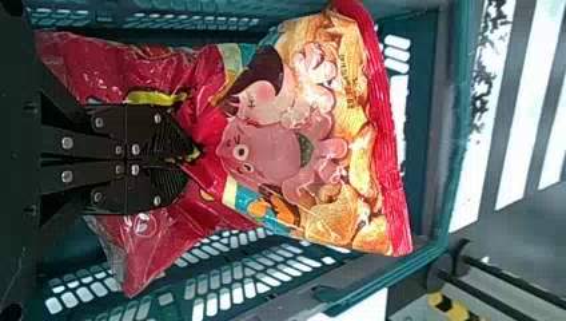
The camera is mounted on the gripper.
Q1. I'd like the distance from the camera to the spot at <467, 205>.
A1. 225.2 centimeters

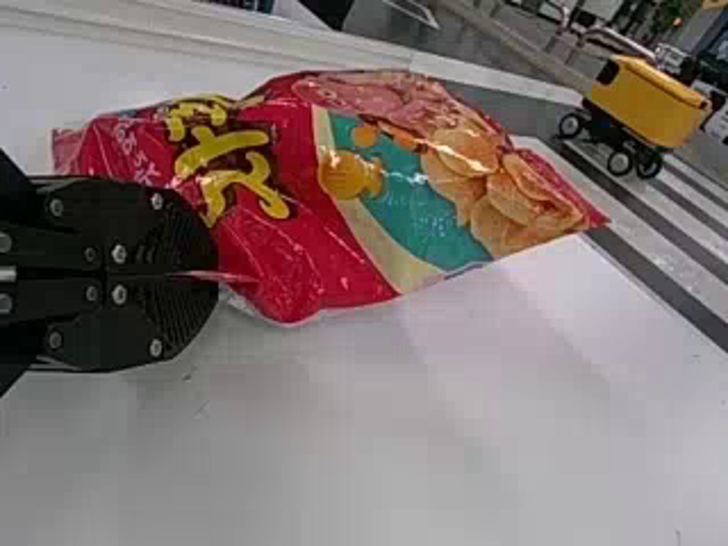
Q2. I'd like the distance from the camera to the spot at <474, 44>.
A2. 568.6 centimeters

